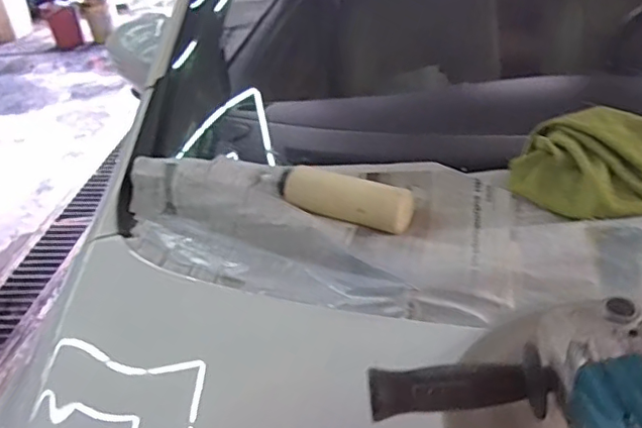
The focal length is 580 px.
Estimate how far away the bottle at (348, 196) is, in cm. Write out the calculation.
Endpoints: (283, 182), (413, 215)
Physical span: about 15.7 cm
Span in pixels = sqrt((413 - 283)^2 + (215 - 182)^2) = 134 px
Depth = focal length * physical span / span in pixels = 580 * 15.7 / 134 = 68.0 cm
